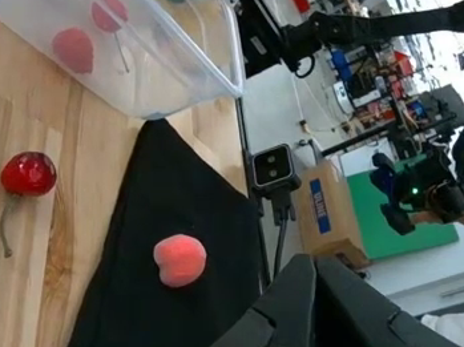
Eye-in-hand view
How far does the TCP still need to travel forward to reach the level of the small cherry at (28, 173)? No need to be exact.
0.10 metres

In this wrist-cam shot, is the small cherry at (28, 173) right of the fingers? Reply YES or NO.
NO

